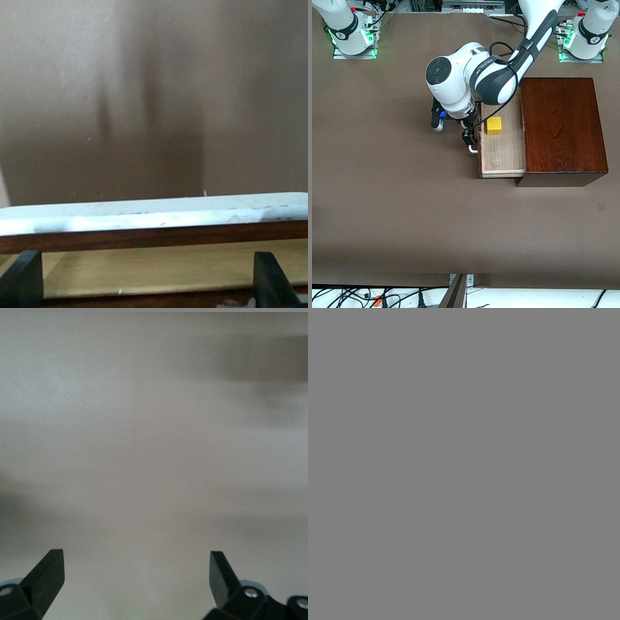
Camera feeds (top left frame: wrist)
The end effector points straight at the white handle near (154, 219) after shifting 0 cm right and 2 cm up.
